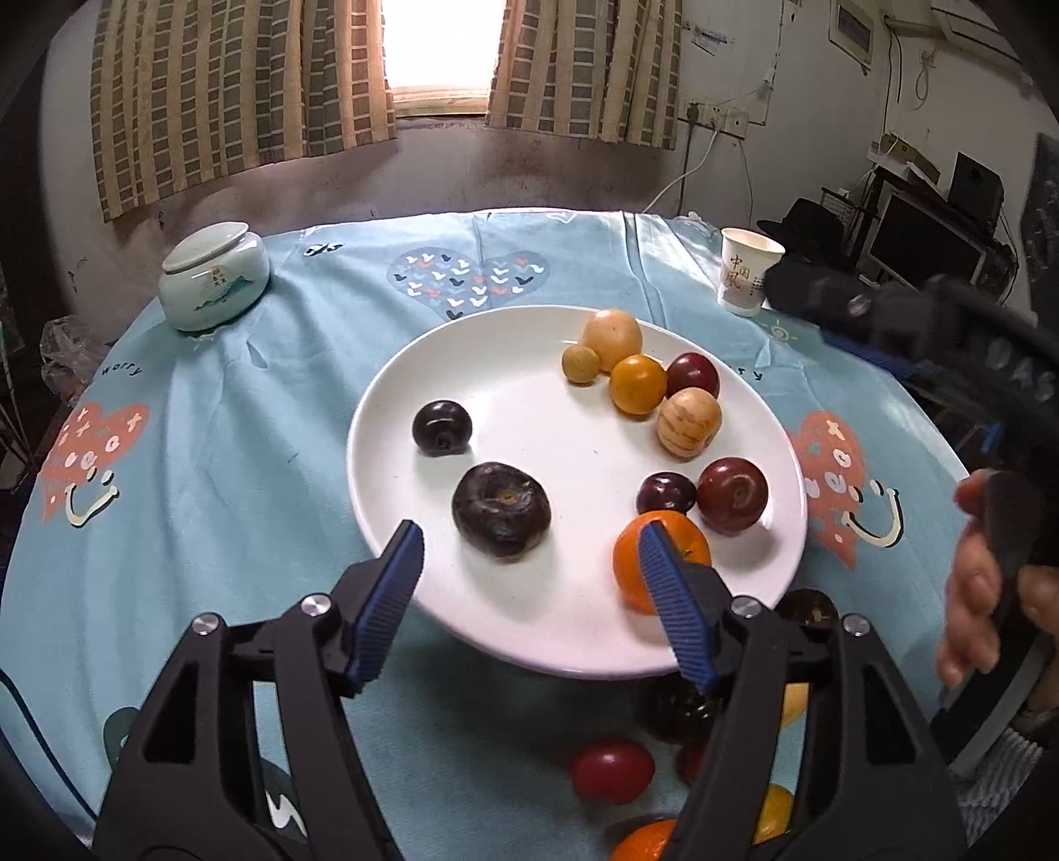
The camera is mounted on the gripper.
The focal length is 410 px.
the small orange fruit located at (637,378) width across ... 0.035 m
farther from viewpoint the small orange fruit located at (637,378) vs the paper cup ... The paper cup
